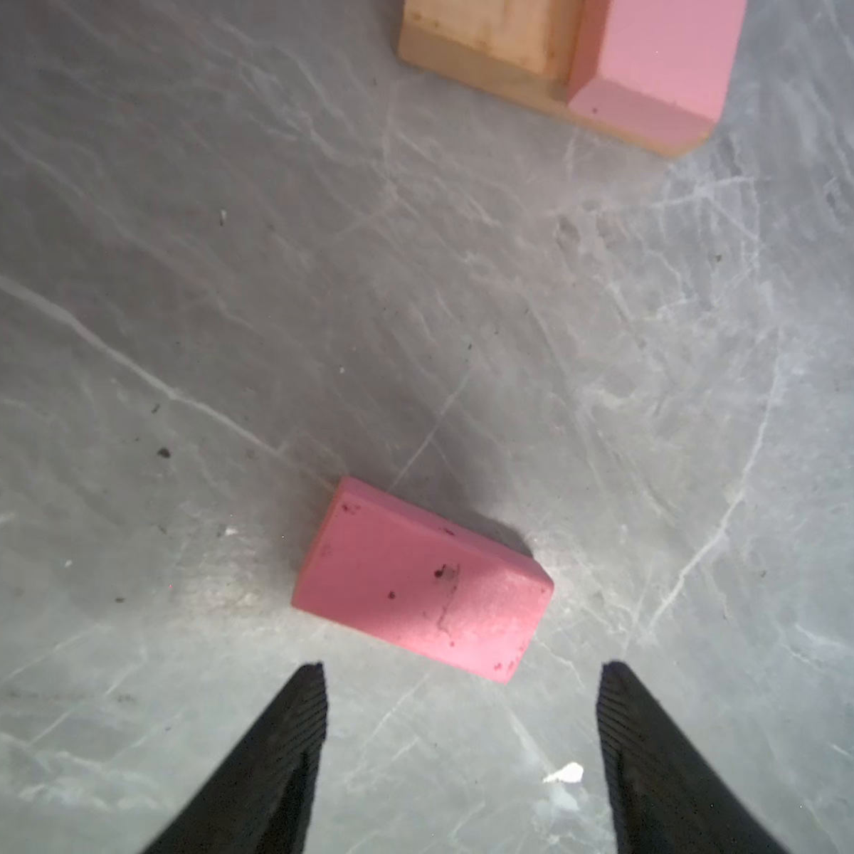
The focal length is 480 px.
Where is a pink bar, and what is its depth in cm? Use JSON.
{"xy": [403, 576], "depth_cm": 11.5}
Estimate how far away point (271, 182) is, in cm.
10.9
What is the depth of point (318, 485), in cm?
12.3
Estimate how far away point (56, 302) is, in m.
0.104
